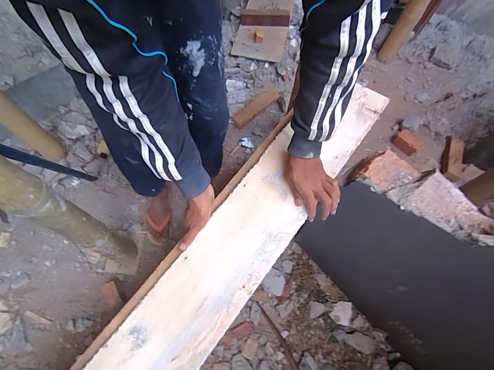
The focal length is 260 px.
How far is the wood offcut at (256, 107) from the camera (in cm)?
121.9
